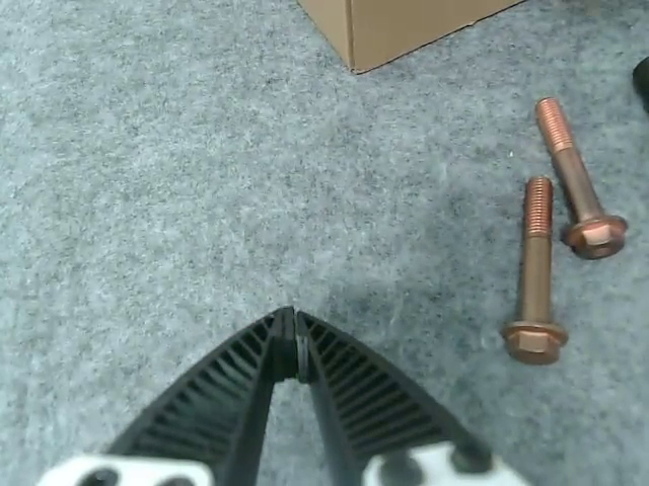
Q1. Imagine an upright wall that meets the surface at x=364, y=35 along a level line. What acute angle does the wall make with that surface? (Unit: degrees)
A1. 1 degree

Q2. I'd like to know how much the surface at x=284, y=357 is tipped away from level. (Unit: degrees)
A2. 50 degrees

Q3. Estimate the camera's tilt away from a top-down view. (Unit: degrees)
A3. 26 degrees

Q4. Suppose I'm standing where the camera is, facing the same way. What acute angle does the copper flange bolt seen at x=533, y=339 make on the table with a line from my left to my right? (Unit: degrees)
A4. 81 degrees

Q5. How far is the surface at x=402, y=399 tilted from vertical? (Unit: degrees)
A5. 45 degrees

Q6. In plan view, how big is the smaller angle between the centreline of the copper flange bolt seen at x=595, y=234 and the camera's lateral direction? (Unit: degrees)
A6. 83 degrees

